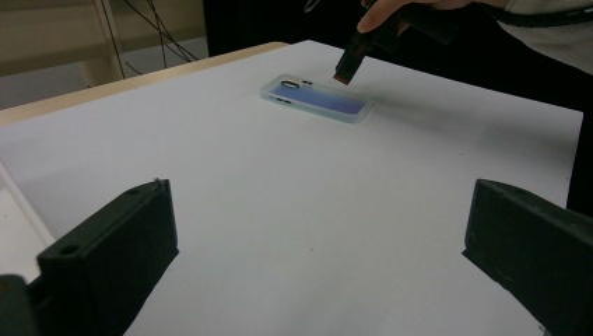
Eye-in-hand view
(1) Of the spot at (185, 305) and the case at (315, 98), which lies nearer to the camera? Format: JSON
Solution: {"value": "spot at (185, 305)"}
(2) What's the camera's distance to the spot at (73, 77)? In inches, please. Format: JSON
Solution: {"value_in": 76.2}
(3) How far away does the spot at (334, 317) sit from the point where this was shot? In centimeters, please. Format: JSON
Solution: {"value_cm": 18.9}
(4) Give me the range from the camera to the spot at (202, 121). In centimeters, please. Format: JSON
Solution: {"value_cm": 37.5}
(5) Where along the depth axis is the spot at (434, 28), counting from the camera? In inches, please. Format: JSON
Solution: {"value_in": 14.0}
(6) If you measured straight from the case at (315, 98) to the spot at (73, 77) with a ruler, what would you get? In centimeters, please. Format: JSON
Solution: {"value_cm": 214.2}
